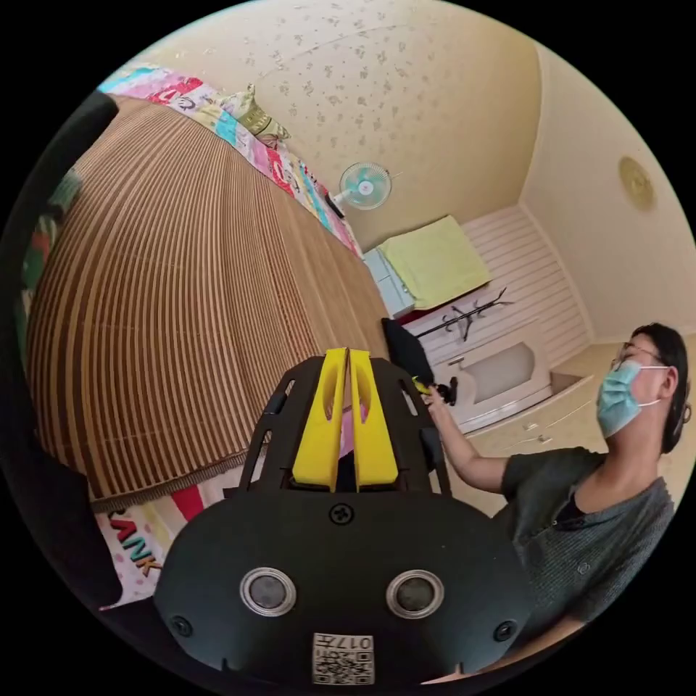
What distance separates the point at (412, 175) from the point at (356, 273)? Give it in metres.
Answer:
~1.34 m.
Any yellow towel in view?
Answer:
Yes.
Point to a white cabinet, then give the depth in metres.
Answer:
(389, 286), 2.13 m
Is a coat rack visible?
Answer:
Yes.
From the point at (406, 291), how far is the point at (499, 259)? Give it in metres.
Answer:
~1.35 m.
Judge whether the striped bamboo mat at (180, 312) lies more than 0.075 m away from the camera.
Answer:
Yes.
